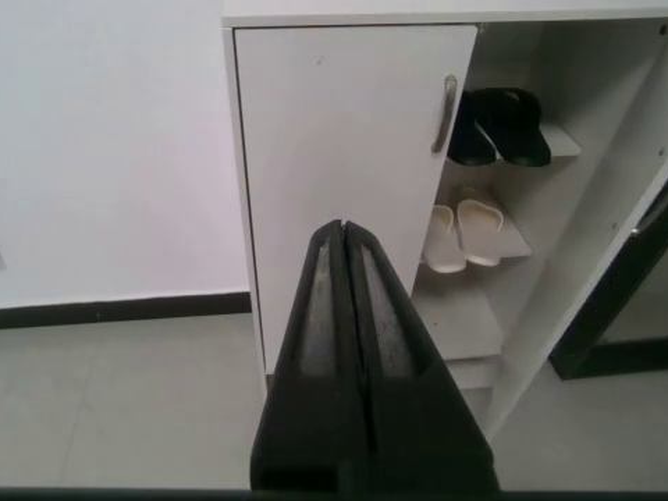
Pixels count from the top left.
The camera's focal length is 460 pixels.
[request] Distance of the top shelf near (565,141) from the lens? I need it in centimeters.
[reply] The depth is 80.3 cm.
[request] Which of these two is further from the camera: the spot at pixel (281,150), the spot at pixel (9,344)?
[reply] The more distant is the spot at pixel (9,344).
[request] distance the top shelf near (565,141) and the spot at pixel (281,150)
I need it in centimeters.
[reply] Around 51.2 cm, point to point.
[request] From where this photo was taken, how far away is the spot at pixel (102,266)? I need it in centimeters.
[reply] 108.6 cm or so.
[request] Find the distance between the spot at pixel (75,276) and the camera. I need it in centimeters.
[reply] About 109.4 cm from the camera.
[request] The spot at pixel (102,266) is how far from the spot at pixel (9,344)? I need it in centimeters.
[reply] They're about 35.6 cm apart.
